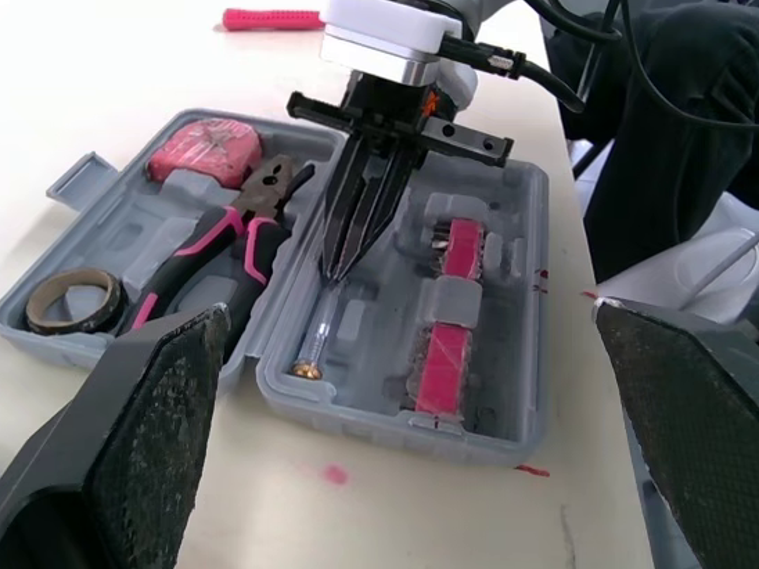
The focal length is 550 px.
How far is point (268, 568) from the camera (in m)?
0.193
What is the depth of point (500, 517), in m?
0.206
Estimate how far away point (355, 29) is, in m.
0.201
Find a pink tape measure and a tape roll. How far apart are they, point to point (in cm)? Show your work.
Pink tape measure: pixel (202, 151), depth ≈ 32.0 cm
Tape roll: pixel (64, 301), depth ≈ 25.0 cm
Offset across the image ≈ 9.4 cm
Depth offset = 32.0 - 25.0 = 7.0 cm
Total distance = √(offset across the image² + depth offset²) = √(9.4² + 7.0²) = 11.7 cm
